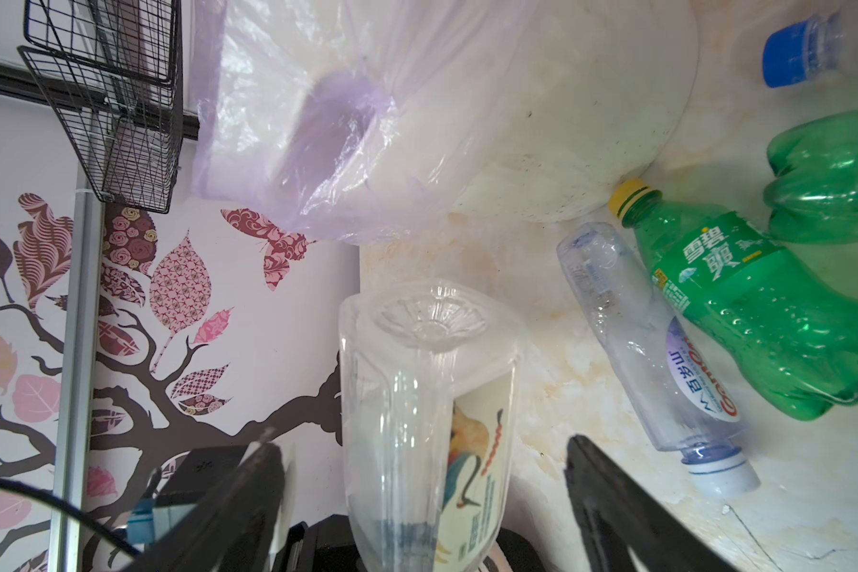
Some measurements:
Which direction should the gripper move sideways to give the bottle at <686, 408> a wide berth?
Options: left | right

left

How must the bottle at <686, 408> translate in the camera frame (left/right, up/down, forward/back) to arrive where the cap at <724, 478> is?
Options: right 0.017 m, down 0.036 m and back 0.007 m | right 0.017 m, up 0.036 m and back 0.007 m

right 0.017 m, down 0.036 m and back 0.007 m

